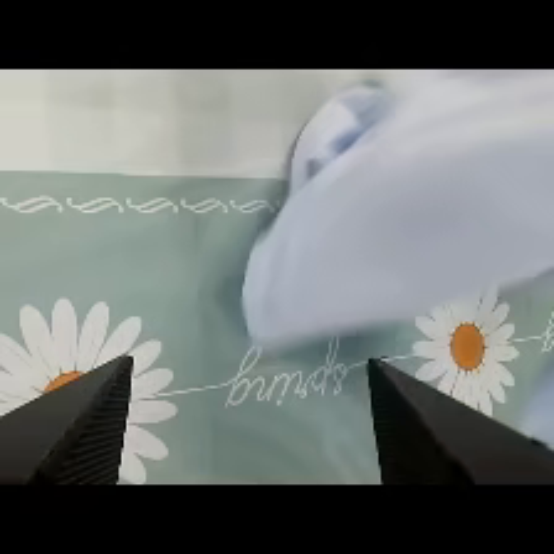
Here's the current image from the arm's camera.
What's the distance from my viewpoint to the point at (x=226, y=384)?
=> 37.8 centimetres.
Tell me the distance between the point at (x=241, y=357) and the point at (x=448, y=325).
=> 19.0 centimetres.
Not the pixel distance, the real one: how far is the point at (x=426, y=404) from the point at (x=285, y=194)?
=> 32.7 centimetres.
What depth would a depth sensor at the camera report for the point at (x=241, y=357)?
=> 38.5 centimetres.
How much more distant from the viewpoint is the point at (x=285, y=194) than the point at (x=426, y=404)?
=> 31.6 centimetres.
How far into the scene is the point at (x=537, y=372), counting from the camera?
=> 52.7 centimetres.
